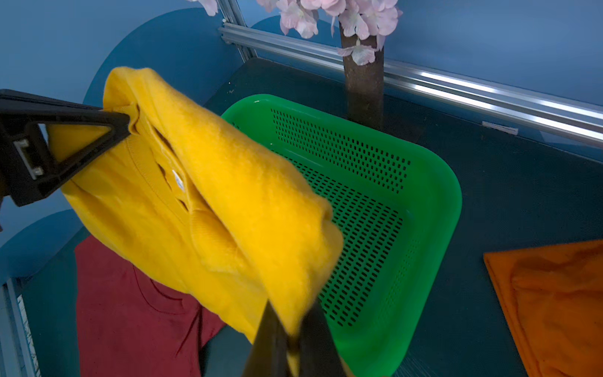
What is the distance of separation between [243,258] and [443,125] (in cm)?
46.0

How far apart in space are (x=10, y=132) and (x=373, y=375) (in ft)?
1.04

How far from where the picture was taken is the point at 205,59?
23.06 inches

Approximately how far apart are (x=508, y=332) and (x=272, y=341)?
360 millimetres

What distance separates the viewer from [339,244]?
84 mm

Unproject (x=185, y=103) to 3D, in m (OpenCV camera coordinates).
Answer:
(-0.050, -0.034, 0.101)

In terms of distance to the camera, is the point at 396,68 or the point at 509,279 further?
the point at 396,68

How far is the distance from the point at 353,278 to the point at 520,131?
32.8 centimetres

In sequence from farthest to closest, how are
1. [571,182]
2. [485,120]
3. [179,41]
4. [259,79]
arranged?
1. [259,79]
2. [179,41]
3. [485,120]
4. [571,182]

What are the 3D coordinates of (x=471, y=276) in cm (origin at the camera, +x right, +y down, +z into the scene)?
(21.1, 10.2, 33.9)

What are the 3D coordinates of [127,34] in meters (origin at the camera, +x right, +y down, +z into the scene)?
(-0.339, -0.279, 0.444)

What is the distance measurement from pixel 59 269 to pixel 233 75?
0.56 meters

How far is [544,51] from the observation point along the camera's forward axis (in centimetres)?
32.0

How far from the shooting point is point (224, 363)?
34.4cm

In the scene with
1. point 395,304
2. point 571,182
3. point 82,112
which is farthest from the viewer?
point 571,182

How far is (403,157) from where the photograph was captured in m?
0.33

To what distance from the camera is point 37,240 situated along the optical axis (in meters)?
0.47

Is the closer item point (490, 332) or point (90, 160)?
point (90, 160)

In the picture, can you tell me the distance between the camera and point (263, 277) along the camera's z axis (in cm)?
7.8

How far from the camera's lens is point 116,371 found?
359 mm

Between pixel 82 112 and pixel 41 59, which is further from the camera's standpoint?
pixel 41 59

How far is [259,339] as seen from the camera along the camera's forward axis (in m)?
0.06
